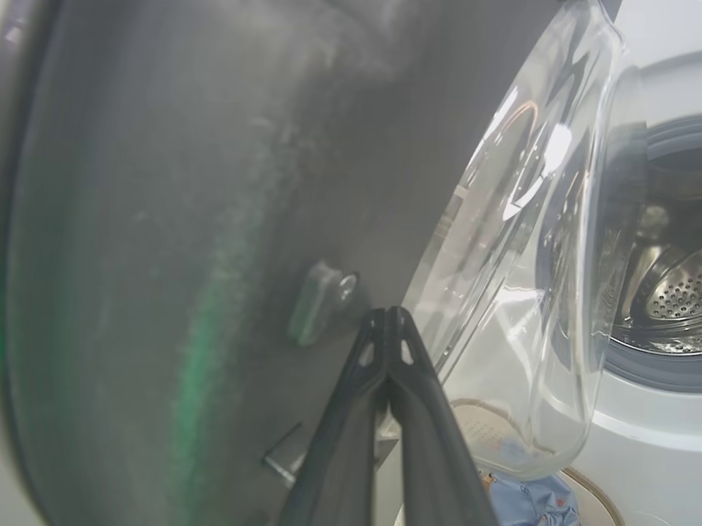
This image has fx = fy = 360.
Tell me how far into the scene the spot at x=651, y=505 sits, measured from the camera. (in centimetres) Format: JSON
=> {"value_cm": 41.4}
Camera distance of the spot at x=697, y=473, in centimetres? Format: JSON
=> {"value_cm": 38.5}
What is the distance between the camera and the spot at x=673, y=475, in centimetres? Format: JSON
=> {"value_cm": 40.5}
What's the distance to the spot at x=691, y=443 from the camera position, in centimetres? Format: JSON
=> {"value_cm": 38.3}
